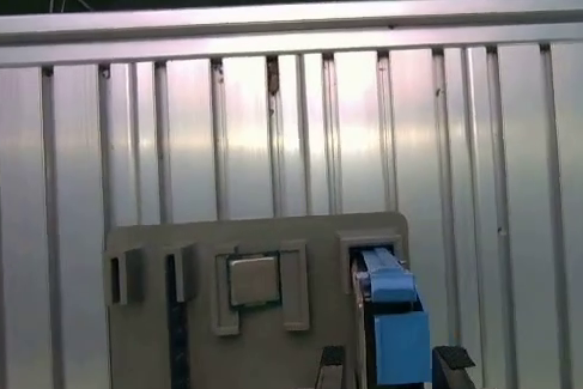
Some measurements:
- Suppose I flip the picture like a mirror. Where does the disk land relative to the square chip at pixel (253,280): left or right?
- Left.
- If the robot turns its camera a little to the right, does the disk move toward the middle of the view?
- Yes.
- If the square chip at pixel (253,280) is ranked as less distant from the camera than the disk, is that ranking wrong or correct?
- Wrong.
- With view-space z negative in front of the camera, would the square chip at pixel (253,280) or the disk have a z of greater magnitude? Answer the disk or the square chip at pixel (253,280).
- The square chip.
